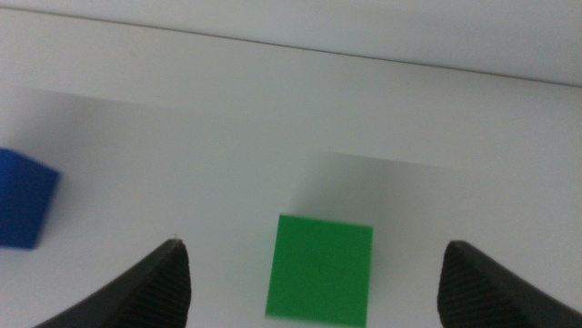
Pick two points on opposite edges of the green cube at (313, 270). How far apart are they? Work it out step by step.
Real size ≈ 5.1 cm
Edges: (272, 265), (369, 277)
Size in the image = sqrt((369 - 272)^2 + (277 - 265)^2) = 98 px
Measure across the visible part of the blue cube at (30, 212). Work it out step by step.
Real size ≈ 5.7 cm
Edges: (30, 158), (30, 249)
Size in the image = 249 - 158 = 91 px
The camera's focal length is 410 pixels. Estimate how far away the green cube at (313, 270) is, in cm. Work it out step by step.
Distance from the camera = focal length * real size / size in the image = 410 * 5.1 / 98 = 21.3 cm
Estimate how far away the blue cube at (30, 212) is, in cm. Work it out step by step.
Distance from the camera = focal length * real size / size in the image = 410 * 5.7 / 91 = 25.7 cm
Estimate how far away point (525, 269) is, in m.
0.264
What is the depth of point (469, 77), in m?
0.303
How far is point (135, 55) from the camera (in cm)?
29.9
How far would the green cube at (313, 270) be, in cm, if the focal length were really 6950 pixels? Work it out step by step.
Distance from the camera = focal length * real size / size in the image = 6950 * 5.1 / 98 = 361.7 cm
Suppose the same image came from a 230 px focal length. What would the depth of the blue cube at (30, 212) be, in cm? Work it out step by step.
Distance from the camera = focal length * real size / size in the image = 230 * 5.7 / 91 = 14.4 cm
